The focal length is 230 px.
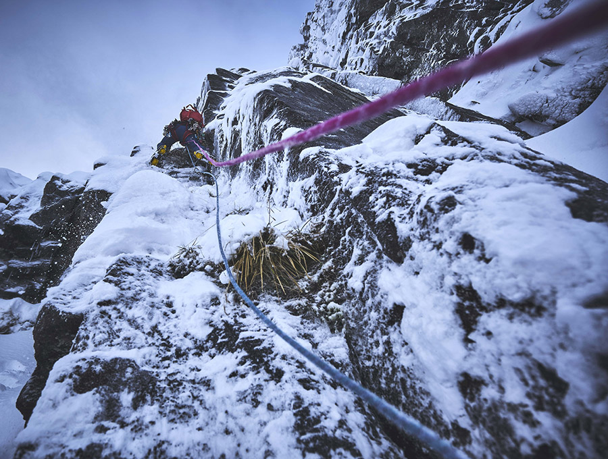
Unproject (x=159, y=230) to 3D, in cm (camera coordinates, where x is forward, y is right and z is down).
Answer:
(193, -121, 1)

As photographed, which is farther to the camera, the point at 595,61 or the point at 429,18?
the point at 429,18

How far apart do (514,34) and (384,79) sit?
3348 mm

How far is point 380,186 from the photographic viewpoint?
1262 mm

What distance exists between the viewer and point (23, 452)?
0.71 metres

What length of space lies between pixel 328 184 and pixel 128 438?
1524mm

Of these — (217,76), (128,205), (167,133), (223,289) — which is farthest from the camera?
(217,76)

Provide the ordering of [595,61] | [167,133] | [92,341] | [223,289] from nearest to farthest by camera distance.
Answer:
[92,341]
[223,289]
[595,61]
[167,133]

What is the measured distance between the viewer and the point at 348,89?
5.66m

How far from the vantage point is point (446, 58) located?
7824 mm

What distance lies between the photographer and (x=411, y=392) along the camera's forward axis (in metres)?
0.83

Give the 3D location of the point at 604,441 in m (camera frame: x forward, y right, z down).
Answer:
(0.46, 0.60, 0.42)

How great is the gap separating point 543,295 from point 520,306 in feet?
0.22

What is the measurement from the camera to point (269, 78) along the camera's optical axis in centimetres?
666

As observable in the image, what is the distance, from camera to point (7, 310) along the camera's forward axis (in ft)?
16.7

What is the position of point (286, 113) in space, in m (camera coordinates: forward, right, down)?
(2.55, -0.20, -1.29)

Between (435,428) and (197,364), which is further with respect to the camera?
(197,364)

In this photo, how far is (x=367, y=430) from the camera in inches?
33.3

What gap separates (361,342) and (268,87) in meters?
3.45

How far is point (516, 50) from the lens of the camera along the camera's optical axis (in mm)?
589

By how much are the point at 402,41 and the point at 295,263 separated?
10.9m

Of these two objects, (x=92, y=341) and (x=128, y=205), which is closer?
(x=92, y=341)

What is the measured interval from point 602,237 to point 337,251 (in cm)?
101
